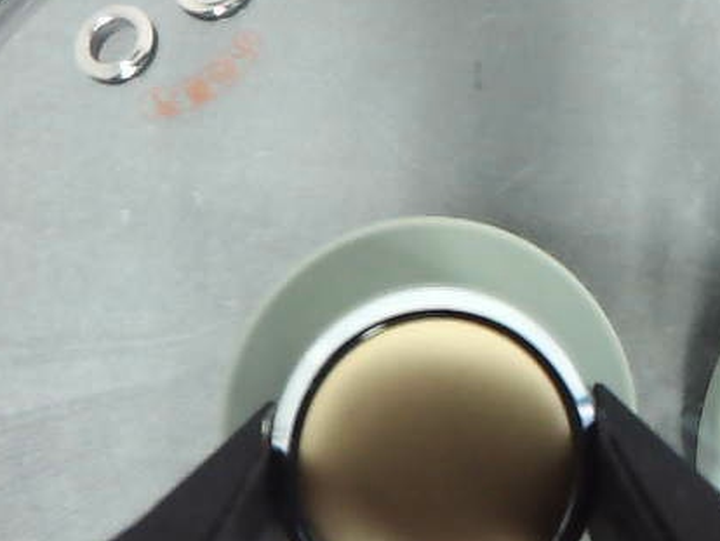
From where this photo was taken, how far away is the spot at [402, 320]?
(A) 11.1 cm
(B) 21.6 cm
(A)
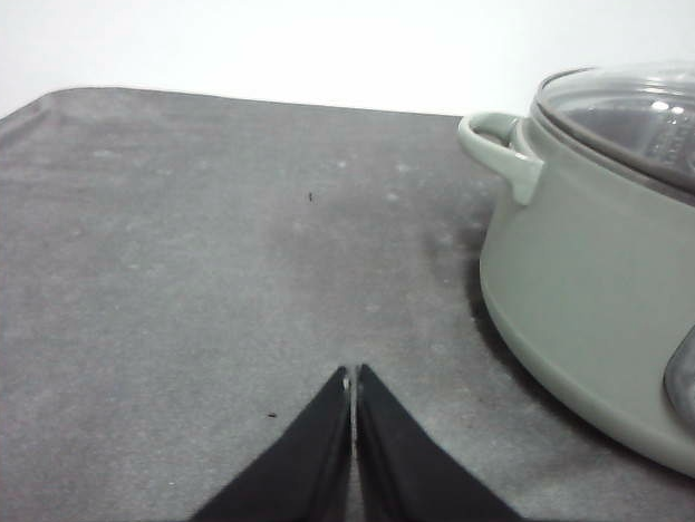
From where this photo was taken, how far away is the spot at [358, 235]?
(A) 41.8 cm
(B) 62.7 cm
(A)
